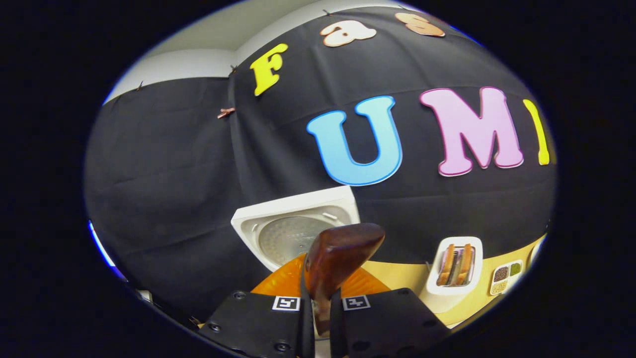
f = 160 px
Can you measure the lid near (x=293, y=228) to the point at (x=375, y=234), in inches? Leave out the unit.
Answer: 9.7
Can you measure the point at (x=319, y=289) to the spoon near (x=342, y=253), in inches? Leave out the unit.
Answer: 1.5
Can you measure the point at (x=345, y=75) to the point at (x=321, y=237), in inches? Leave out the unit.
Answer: 23.3
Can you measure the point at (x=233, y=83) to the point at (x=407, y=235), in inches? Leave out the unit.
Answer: 51.9
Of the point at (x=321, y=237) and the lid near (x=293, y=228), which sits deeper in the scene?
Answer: lid near (x=293, y=228)
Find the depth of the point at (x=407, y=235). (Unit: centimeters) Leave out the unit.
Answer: 48.6
